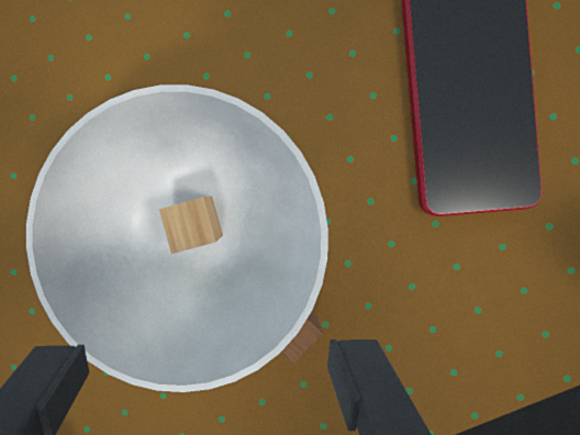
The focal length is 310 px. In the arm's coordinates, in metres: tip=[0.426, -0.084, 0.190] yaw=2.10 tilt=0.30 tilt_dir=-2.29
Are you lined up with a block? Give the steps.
Block: at (191, 224)
Where the gripper would land: (240, 271)
Gap right in the image ~ -0.026 m
Gap up in the image ~ 0.033 m
Image right, in the arm's axes = (cos(yaw), sin(yaw)) = (cos(2.10), sin(2.10)) = (-0.505, 0.863)
Image up, in the arm's axes = (-sin(yaw), cos(yaw)) = (-0.863, -0.505)
Move = gap right * image right + gap up * image up = -0.026 * (-0.505, 0.863) + 0.033 * (-0.863, -0.505) = (-0.015, -0.039) m
Target = tip + move = (0.426, -0.084) + (-0.015, -0.039) = (0.411, -0.123) m
Length of the move = sqrt((-0.015)**2 + (-0.039)**2) = 0.042 m
Lined up (within 0.02 m)? 0.042 >= 0.02, so no
